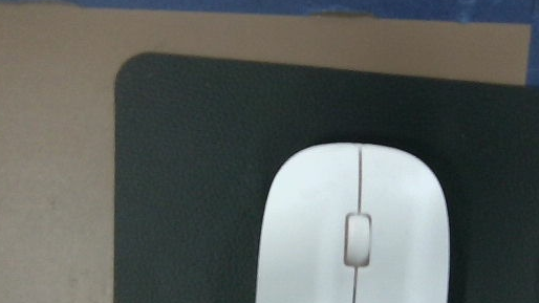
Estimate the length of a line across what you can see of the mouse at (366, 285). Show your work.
True span ≈ 5.7 cm
Edge pixels: (256, 280), (447, 289)
Apparent span = √((447 − 256)² + (289 − 280)²) = 191 px
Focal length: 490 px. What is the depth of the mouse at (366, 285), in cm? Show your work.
Distance = focal length × true span ÷ apparent span = 490 × 5.7 ÷ 191 = 14.6 cm
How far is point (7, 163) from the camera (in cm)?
15.7
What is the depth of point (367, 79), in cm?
15.6
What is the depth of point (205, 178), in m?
0.160
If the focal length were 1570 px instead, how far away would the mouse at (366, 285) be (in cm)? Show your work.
Distance = focal length × true span ÷ apparent span = 1570 × 5.7 ÷ 191 = 46.9 cm
